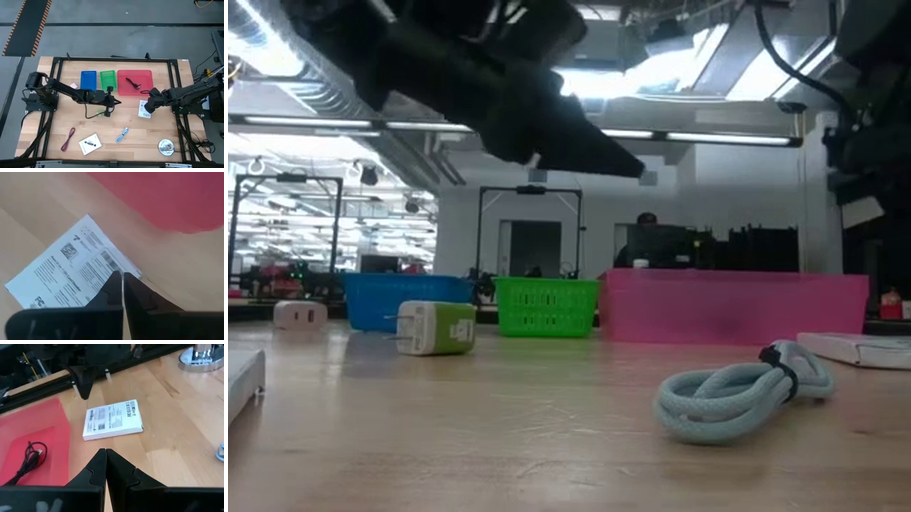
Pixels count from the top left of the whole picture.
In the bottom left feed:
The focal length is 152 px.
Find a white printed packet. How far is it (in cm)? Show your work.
Position in the image: (112, 420)
Edges: (84, 425), (140, 415)
Apparent size = sqrt((140 - 84)^2 + (425 - 415)^2) = 57 px
Physical size: about 12.1 cm
Distance from the camera = focal length * physical size / apparent size = 152 * 12.1 / 57 = 32.3 cm
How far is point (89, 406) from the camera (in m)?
0.400
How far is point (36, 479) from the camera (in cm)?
28.6
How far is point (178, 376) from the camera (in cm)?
36.2
